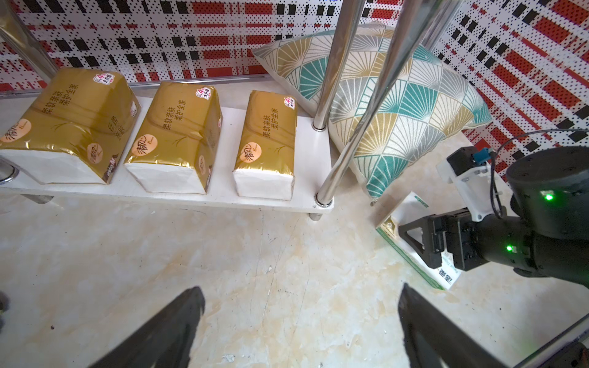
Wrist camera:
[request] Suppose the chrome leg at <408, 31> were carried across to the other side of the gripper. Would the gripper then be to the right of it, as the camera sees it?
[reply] yes
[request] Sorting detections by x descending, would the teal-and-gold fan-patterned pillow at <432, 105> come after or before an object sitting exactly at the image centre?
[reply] before
